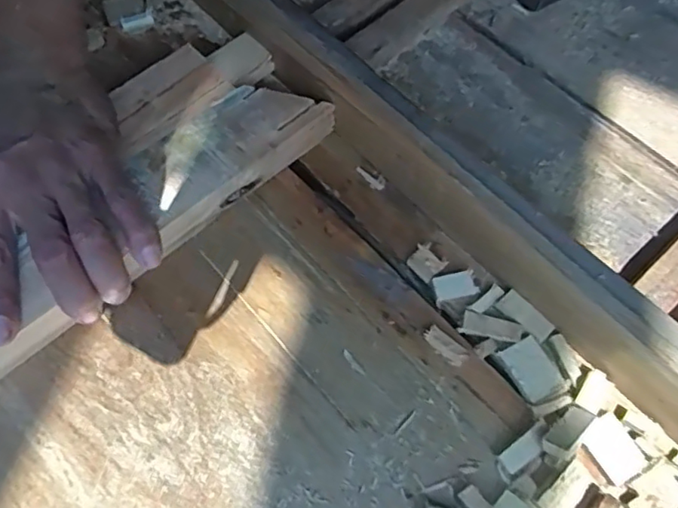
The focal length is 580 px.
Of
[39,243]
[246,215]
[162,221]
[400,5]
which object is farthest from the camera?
[400,5]

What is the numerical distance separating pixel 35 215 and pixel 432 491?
25.3cm

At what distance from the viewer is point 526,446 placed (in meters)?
0.31

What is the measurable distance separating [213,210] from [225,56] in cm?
11.0

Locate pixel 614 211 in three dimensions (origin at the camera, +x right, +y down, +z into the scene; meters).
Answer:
(0.171, -0.027, 0.373)

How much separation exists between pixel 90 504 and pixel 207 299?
0.12 metres

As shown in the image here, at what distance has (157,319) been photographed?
337 millimetres

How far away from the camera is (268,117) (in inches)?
14.28

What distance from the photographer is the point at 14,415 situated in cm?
31.2

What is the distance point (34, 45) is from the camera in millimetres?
321

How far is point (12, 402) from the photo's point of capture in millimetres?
315

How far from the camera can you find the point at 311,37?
0.36 metres

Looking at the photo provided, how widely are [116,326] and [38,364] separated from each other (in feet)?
0.15

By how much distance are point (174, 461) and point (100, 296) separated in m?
0.10

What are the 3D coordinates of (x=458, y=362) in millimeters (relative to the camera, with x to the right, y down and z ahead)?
(66, 60, 328)

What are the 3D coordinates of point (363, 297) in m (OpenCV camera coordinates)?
(0.014, 0.026, 0.347)

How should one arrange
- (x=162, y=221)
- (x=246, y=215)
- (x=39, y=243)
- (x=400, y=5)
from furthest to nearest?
(x=400, y=5), (x=246, y=215), (x=162, y=221), (x=39, y=243)

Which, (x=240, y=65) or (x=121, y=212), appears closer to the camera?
(x=121, y=212)

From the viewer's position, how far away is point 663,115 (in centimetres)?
40.5

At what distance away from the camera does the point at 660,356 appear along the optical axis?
0.917 feet

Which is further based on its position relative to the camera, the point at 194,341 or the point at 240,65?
the point at 240,65

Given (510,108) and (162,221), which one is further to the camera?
(510,108)

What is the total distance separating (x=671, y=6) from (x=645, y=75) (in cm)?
7.5
